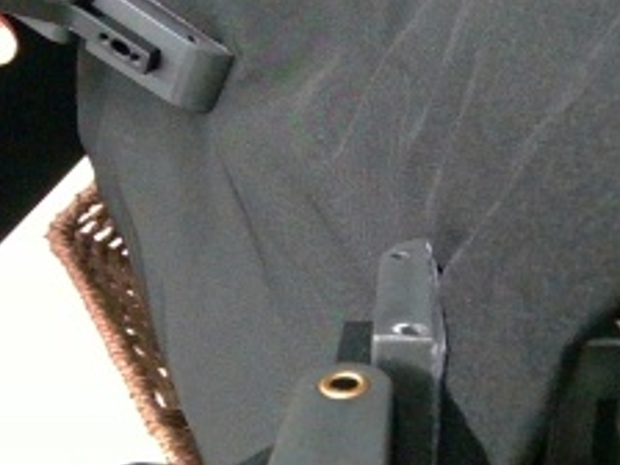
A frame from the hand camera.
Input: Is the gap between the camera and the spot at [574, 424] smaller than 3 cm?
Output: No.
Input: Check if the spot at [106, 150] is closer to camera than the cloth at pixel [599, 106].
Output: No.
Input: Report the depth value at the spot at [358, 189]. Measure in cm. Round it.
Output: 17 cm.
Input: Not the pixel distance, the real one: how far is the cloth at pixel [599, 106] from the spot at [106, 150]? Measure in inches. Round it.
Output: 7 in.
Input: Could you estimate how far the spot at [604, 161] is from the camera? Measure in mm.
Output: 67 mm.
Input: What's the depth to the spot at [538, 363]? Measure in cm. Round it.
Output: 7 cm.
